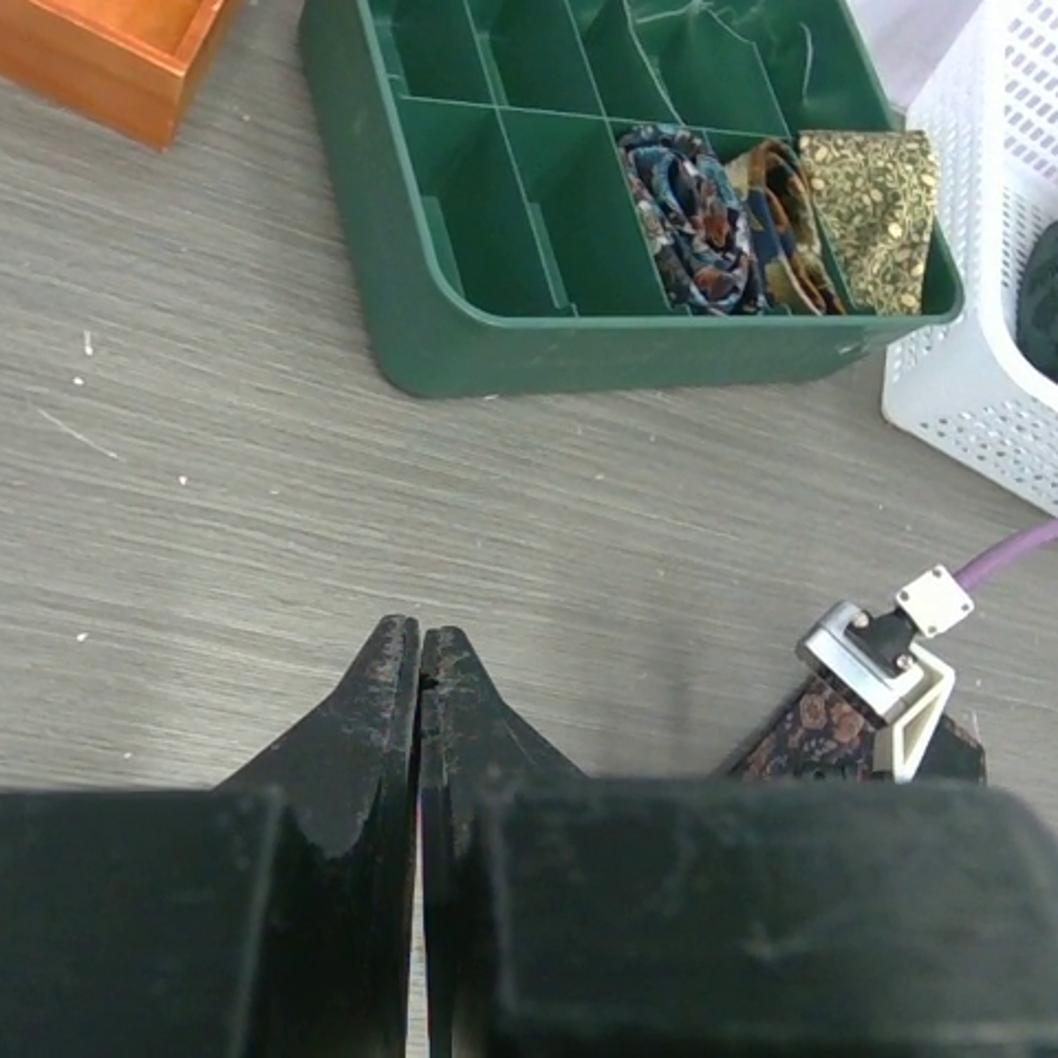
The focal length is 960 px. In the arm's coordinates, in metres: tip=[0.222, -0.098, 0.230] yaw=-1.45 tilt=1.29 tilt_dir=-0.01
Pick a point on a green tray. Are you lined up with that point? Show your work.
Green tray: at (481, 93)
Where the gripper would land if lowered straight down: (174, 803)
Offset right in the image: about 0.091 m
Offset up in the image: about 0.298 m
Image right, in the arm's axes = (cos(yaw), sin(yaw)) = (cos(-1.45), sin(-1.45)) = (0.121, -0.993)
Image up, in the arm's axes = (-sin(yaw), cos(yaw)) = (0.993, 0.121)
Move = offset right * image right + offset up * image up = 0.091 * (0.121, -0.993) + 0.298 * (0.993, 0.121) = (0.307, -0.054) m
Target = tip + move = (0.222, -0.098) + (0.307, -0.054) = (0.529, -0.152) m
Distance to move = sqrt(0.307^2 + (-0.054)^2) = 0.312 m
Lined up (within 0.02 m)? 0.312 >= 0.02, so no
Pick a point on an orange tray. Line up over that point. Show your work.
Orange tray: at (111, 56)
Where the gripper would land if lowered straight down: (174, 803)
Offset right in the image: about -0.061 m
Offset up in the image: about 0.279 m
Image right, in the arm's axes = (cos(yaw), sin(yaw)) = (cos(-1.45), sin(-1.45)) = (0.121, -0.993)
Image up, in the arm's axes = (-sin(yaw), cos(yaw)) = (0.993, 0.121)
Move = offset right * image right + offset up * image up = -0.061 * (0.121, -0.993) + 0.279 * (0.993, 0.121) = (0.270, 0.094) m
Target = tip + move = (0.222, -0.098) + (0.270, 0.094) = (0.492, -0.004) m
Distance to move = sqrt(0.270^2 + 0.094^2) = 0.286 m
Lined up to begin with (within 0.02 m)? 0.286 >= 0.02, so no
